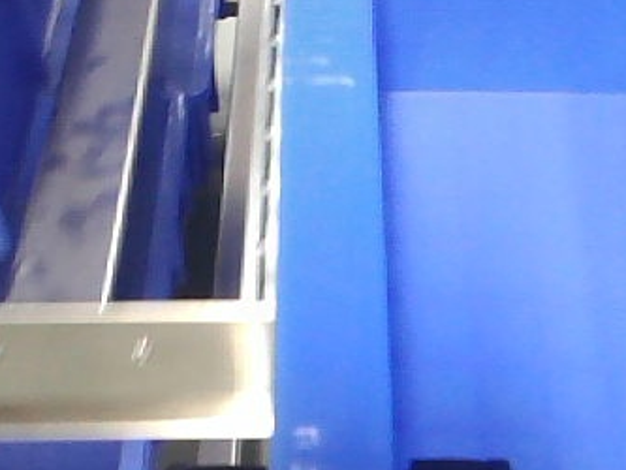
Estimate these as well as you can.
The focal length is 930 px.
what depth is the surface at [495, 277] at
Give it in cm.
Answer:
Roughly 30.8 cm from the viewpoint.
How far does the camera sit from the surface at [250, 378]? Give it in cm.
Answer:
Its depth is about 38.0 cm.
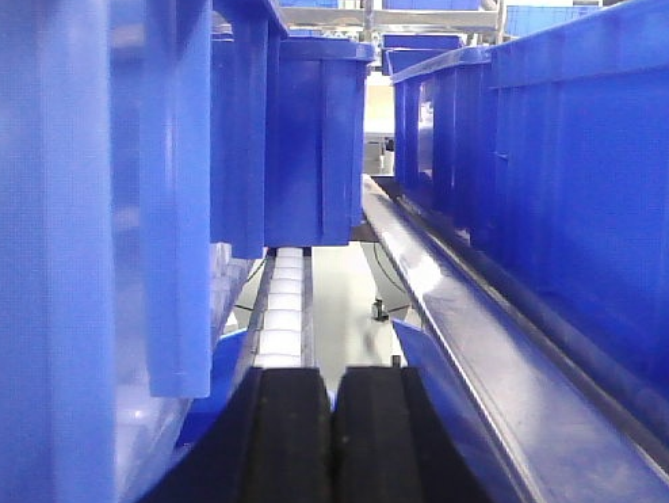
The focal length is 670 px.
what depth is the surface at [358, 180] at
Give it in cm.
Answer:
Roughly 59.6 cm from the viewpoint.
How far does the camera sit from the surface at [428, 109]? Give it in cm.
Answer:
Its depth is about 72.7 cm.
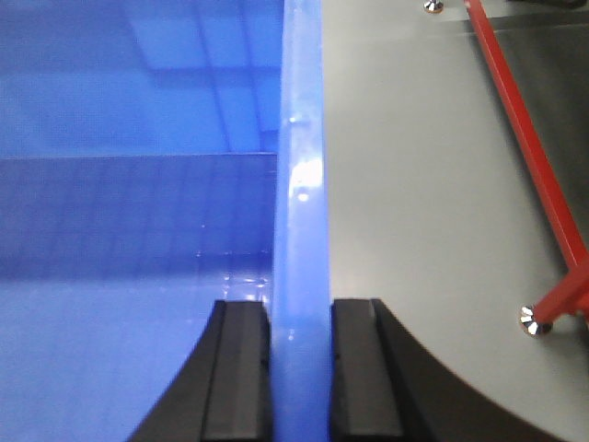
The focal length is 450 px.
what depth is the surface at [108, 121] at
Give it in cm.
Answer:
Roughly 31.5 cm from the viewpoint.
How far does the camera sit from the surface at [314, 331]? Give it in cm.
Answer:
Its depth is about 11.1 cm.
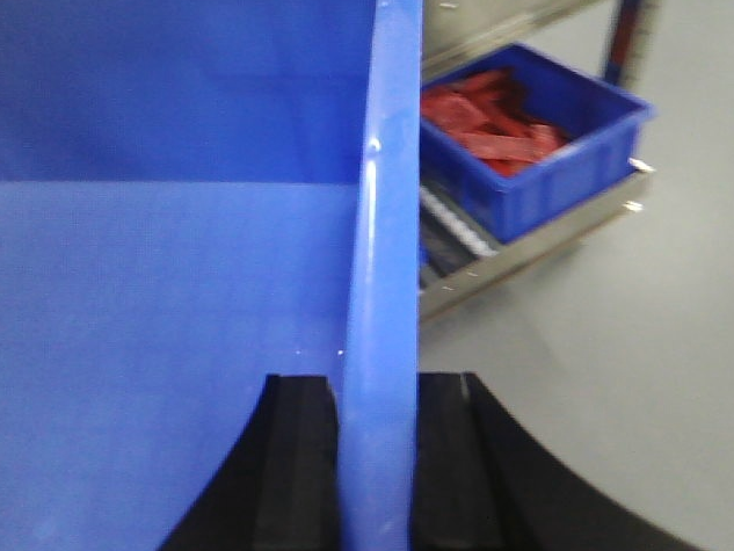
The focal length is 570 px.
what depth is the surface at [613, 290] at
Give it in cm.
Answer:
Roughly 120.1 cm from the viewpoint.
How far does the camera sit from the surface at [658, 466]? Give it in cm.
Answer:
Its depth is about 104.0 cm.
